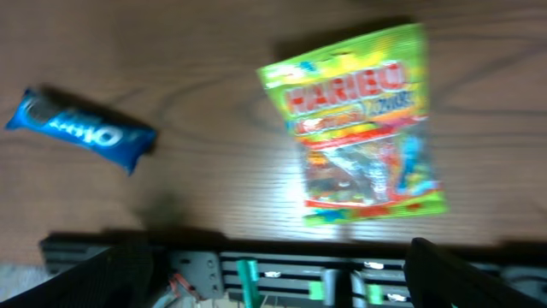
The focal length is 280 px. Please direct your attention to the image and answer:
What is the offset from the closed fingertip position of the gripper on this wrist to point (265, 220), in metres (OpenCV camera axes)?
(-0.011, 0.047, 0.245)

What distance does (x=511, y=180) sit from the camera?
0.266 metres

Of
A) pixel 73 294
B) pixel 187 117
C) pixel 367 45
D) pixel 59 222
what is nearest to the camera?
pixel 73 294

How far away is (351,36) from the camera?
0.868ft

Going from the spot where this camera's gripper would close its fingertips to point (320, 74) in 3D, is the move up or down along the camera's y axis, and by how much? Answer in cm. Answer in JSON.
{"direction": "up", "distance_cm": 10.6}

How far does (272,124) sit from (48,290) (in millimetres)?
259

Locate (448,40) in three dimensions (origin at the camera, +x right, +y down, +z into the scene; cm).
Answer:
(15.6, -10.3, 24.8)

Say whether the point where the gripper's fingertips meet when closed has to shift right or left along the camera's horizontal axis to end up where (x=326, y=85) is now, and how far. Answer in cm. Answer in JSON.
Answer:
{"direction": "right", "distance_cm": 4.8}

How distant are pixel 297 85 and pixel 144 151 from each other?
0.724 ft

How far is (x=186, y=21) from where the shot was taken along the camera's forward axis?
29.8 cm

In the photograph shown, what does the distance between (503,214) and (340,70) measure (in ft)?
0.722

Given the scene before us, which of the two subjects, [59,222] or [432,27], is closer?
[432,27]

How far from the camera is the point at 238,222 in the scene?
1.147 ft

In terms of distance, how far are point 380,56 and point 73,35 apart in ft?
1.165

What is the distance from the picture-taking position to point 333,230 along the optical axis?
12.69 inches

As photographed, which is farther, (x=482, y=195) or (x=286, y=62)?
(x=482, y=195)

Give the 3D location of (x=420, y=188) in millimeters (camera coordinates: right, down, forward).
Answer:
(142, 34, 271)

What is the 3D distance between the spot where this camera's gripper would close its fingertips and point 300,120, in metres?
0.186

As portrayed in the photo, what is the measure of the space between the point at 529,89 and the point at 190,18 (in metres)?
0.333

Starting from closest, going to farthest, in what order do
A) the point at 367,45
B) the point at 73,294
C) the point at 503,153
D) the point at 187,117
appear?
the point at 73,294
the point at 367,45
the point at 503,153
the point at 187,117

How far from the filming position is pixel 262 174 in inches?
12.79

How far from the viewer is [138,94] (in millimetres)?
335

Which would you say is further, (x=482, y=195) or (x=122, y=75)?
(x=122, y=75)

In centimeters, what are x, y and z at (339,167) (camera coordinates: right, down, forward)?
(6.4, 1.3, 27.7)

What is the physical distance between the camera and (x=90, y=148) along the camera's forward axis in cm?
32.5

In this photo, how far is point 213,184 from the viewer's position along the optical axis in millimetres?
344

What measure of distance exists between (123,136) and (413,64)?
12.21 inches
